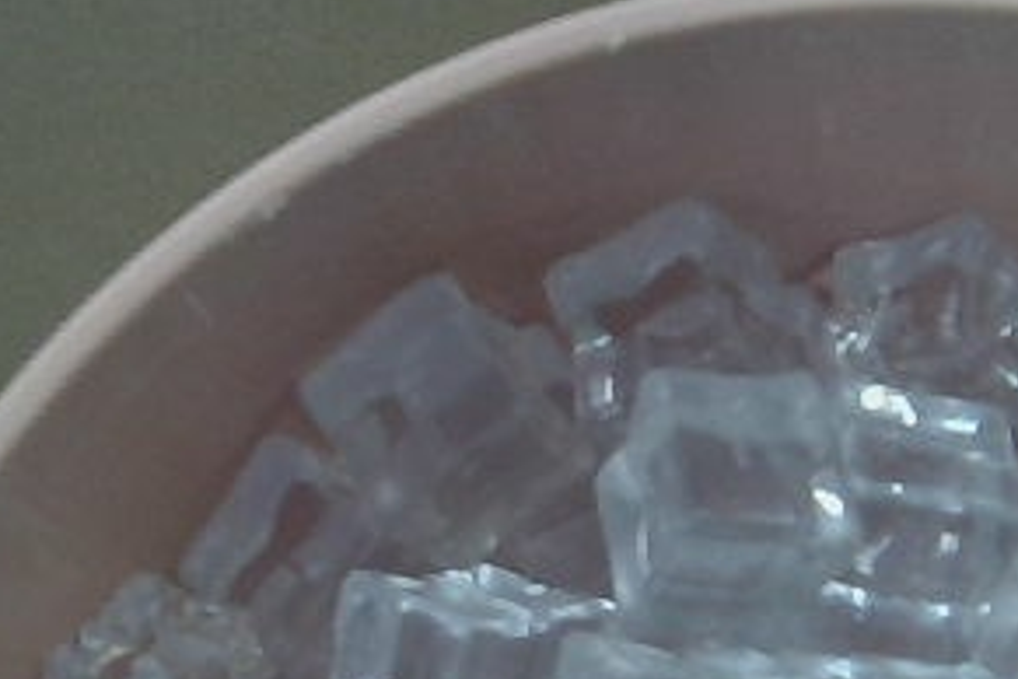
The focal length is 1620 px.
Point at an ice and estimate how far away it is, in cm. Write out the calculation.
Pixel: (722, 498)
Edges: (727, 379), (727, 638)
Size in pixels = 638 - 379 = 259 px
Actual size ≈ 2.8 cm
Distance from the camera = focal length * actual size / size in pixels = 1620 * 2.8 / 259 = 17.5 cm
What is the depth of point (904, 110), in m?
0.157
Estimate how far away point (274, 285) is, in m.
0.152
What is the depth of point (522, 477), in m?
0.184
